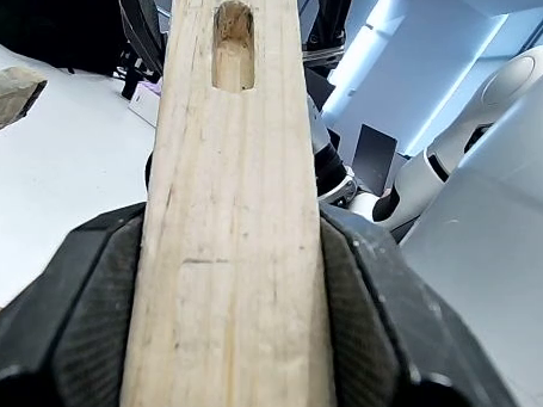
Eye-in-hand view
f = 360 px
Prompt: Work out which of point (523, 321) and point (260, 142) is closer to the camera.
Response: Point (260, 142)

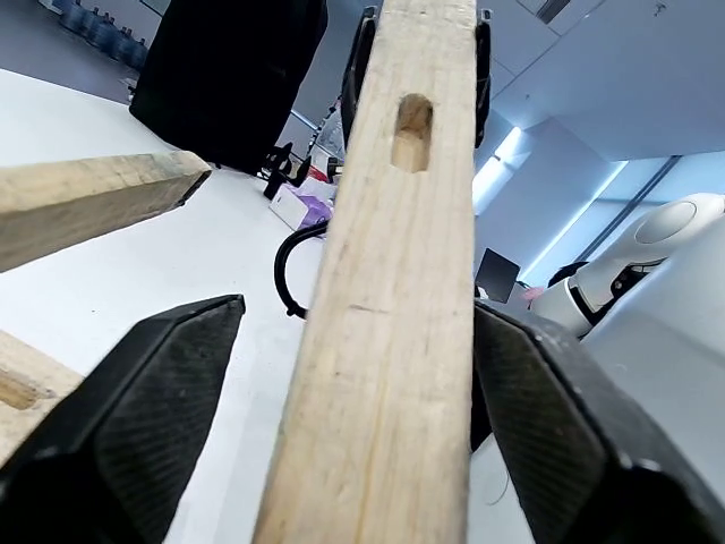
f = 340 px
Prompt: Work out which of point (22, 410) and point (346, 486) is closer to the camera.
Response: Point (346, 486)

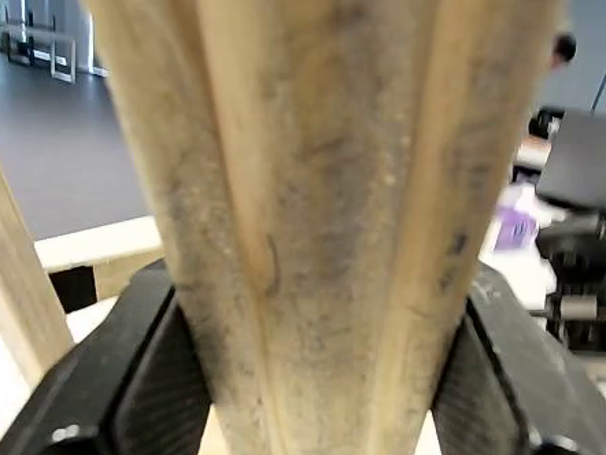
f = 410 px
Prompt: Work out which of point (557, 322) and point (429, 315) is closer to the camera.
Response: Point (429, 315)

